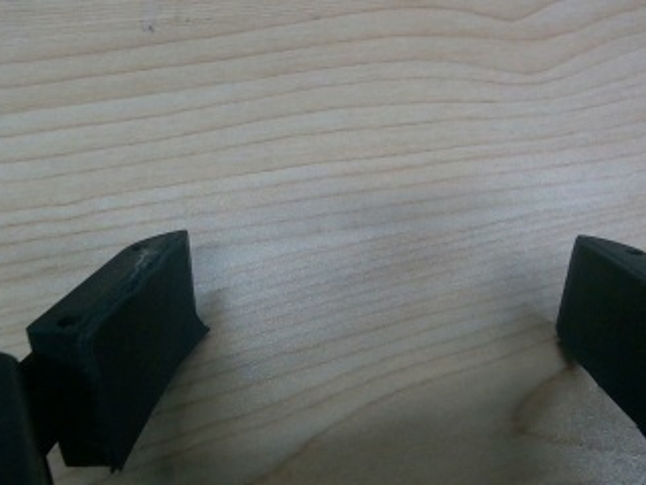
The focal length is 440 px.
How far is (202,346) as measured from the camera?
100mm

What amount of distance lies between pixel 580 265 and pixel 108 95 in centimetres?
13.5

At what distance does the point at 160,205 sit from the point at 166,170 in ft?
0.036

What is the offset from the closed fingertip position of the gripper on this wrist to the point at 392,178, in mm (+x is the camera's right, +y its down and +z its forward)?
(5, -25, 5)

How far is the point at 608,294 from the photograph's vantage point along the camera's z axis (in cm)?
7.1

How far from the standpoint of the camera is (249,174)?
120mm

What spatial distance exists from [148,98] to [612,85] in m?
0.142

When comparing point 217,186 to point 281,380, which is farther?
point 217,186

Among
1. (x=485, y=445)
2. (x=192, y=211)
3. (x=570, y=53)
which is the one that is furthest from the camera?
(x=570, y=53)

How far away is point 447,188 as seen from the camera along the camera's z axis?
0.116 metres

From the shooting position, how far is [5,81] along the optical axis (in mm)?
138

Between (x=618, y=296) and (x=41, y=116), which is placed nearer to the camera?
(x=618, y=296)

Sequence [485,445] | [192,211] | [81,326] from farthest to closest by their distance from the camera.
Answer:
[192,211] > [485,445] > [81,326]

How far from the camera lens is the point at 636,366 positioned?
0.067 metres

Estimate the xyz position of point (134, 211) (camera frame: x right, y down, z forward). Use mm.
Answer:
(-49, -8, 116)

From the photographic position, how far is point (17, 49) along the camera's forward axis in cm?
14.5

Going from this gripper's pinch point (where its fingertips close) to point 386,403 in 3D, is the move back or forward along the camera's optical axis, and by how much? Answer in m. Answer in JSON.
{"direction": "back", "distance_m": 0.020}

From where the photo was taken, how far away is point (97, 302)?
0.215 ft

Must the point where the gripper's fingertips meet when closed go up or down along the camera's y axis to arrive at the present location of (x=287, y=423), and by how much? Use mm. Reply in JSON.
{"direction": "down", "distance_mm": 30}

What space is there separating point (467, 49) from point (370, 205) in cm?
6.7

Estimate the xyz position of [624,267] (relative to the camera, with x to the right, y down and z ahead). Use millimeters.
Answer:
(48, 4, 67)

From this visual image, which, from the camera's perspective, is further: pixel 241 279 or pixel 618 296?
pixel 241 279

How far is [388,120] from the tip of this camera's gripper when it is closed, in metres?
0.046

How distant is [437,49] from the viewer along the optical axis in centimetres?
13.9

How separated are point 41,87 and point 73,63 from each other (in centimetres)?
1.3

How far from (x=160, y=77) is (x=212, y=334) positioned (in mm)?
84

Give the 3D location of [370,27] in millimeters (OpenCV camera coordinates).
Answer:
(16, -71, 145)
